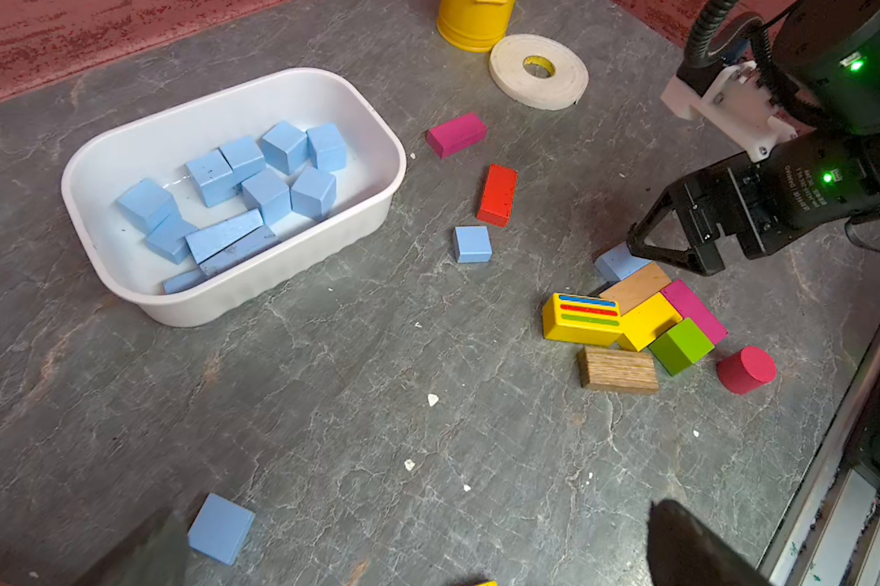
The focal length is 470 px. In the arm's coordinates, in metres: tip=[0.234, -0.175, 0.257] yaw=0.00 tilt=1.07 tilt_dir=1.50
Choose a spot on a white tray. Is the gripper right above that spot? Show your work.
White tray: at (308, 98)
Where the gripper would land: (369, 576)
Offset right in the image ≈ -0.079 m
Offset up in the image ≈ 0.366 m
Image right, in the arm's axes = (cos(yaw), sin(yaw)) = (cos(0.00), sin(0.00)) = (1.000, 0.000)
Image up, in the arm's axes = (-sin(yaw), cos(yaw)) = (0.000, 1.000)
Move = offset right * image right + offset up * image up = -0.079 * (1.000, 0.000) + 0.366 * (0.000, 1.000) = (-0.079, 0.366) m
Goal = tip + move = (0.234, -0.175) + (-0.079, 0.366) = (0.155, 0.191) m
Length of the move = sqrt((-0.079)^2 + 0.366^2) = 0.374 m
Lined up (within 0.02 m)? 0.374 >= 0.02, so no
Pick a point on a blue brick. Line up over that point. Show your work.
Blue brick: at (221, 527)
Where the gripper would land: (369, 576)
Offset right in the image ≈ -0.093 m
Offset up in the image ≈ 0.024 m
Image right, in the arm's axes = (cos(yaw), sin(yaw)) = (cos(0.00), sin(0.00)) = (1.000, 0.000)
Image up, in the arm's axes = (-sin(yaw), cos(yaw)) = (0.000, 1.000)
Move = offset right * image right + offset up * image up = -0.093 * (1.000, 0.000) + 0.024 * (0.000, 1.000) = (-0.093, 0.024) m
Goal = tip + move = (0.234, -0.175) + (-0.093, 0.024) = (0.141, -0.151) m
Length of the move = sqrt((-0.093)^2 + 0.024^2) = 0.096 m
Already lined up (within 0.02 m)? 0.096 >= 0.02, so no
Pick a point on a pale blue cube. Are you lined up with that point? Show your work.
Pale blue cube: at (262, 188)
Where the gripper would land: (369, 576)
Offset right in the image ≈ -0.106 m
Offset up in the image ≈ 0.265 m
Image right, in the arm's axes = (cos(yaw), sin(yaw)) = (cos(0.00), sin(0.00)) = (1.000, 0.000)
Image up, in the arm's axes = (-sin(yaw), cos(yaw)) = (0.000, 1.000)
Move = offset right * image right + offset up * image up = -0.106 * (1.000, 0.000) + 0.265 * (0.000, 1.000) = (-0.106, 0.265) m
Goal = tip + move = (0.234, -0.175) + (-0.106, 0.265) = (0.128, 0.090) m
Length of the move = sqrt((-0.106)^2 + 0.265^2) = 0.285 m
Lined up (within 0.02 m)? 0.285 >= 0.02, so no
